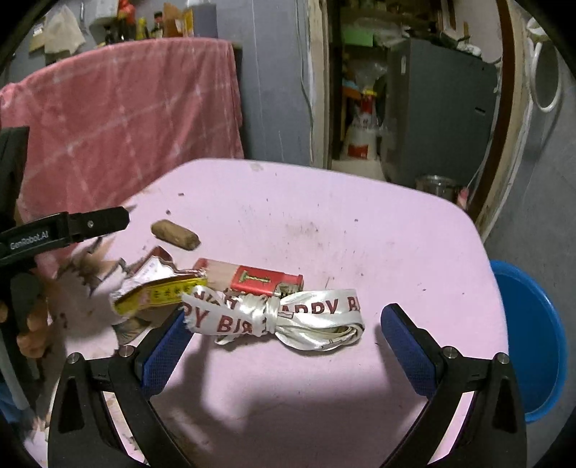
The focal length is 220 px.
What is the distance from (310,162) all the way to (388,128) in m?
0.813

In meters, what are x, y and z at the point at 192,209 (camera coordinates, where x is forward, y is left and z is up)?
(0.231, 0.104, 0.034)

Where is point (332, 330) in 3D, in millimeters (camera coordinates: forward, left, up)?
(106, -24, -47)

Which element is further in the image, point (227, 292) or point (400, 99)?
point (400, 99)

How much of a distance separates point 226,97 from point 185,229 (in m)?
0.477

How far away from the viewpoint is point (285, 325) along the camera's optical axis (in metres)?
0.110

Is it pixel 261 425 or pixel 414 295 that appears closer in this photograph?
pixel 261 425

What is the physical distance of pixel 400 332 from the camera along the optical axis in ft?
0.277

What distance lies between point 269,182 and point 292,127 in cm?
47.7

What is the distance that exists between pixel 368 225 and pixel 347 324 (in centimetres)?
11.7

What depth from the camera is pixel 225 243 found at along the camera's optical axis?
187mm

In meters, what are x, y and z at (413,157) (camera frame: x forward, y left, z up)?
(0.892, -0.620, 0.399)

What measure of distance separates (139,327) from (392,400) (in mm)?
168

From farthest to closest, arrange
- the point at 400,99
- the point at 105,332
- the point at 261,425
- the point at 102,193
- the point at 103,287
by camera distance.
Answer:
1. the point at 400,99
2. the point at 102,193
3. the point at 103,287
4. the point at 105,332
5. the point at 261,425

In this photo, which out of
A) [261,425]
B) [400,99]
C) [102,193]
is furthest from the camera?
[400,99]

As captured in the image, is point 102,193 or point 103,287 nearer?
point 103,287

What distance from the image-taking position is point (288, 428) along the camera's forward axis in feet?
0.266

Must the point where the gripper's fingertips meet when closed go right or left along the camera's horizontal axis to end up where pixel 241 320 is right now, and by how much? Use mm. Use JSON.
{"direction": "left", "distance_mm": 24}

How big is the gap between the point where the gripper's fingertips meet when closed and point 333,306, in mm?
30

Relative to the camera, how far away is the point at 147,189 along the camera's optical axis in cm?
28.0

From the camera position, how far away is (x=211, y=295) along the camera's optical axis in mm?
109

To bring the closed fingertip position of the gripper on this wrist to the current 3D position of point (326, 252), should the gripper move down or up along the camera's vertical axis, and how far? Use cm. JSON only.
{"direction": "up", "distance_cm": 2.7}

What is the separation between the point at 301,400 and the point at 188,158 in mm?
462

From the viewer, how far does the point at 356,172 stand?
1308 mm

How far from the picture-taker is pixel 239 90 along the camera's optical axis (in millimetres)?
586

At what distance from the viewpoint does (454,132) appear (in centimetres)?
72.5

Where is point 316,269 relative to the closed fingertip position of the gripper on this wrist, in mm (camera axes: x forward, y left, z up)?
(33, -22, 15)
